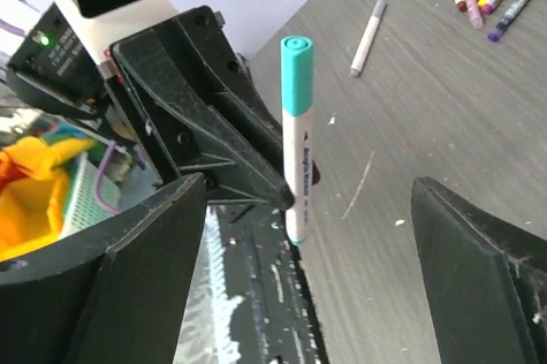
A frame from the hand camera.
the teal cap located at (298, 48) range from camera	0.162 m
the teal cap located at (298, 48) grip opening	0.012 m
